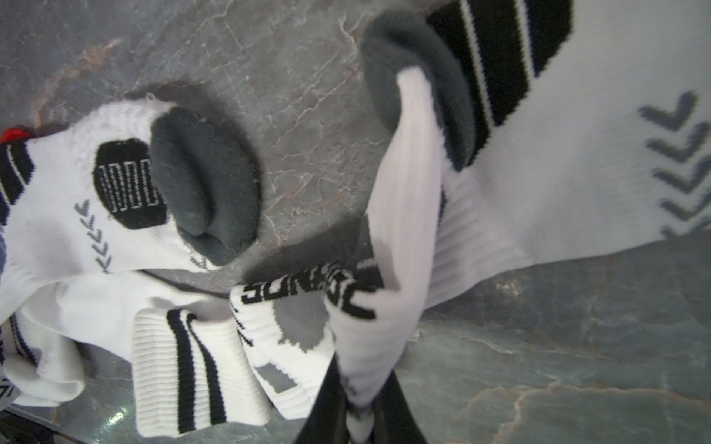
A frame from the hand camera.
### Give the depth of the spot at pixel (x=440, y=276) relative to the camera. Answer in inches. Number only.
4.3

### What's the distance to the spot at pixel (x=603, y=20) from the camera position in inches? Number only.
2.9

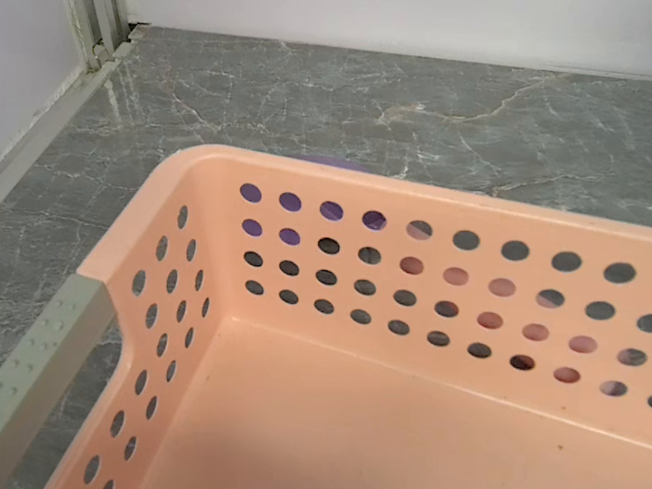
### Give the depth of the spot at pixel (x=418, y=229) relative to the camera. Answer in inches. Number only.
7.8

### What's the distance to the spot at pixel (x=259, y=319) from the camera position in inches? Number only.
9.5

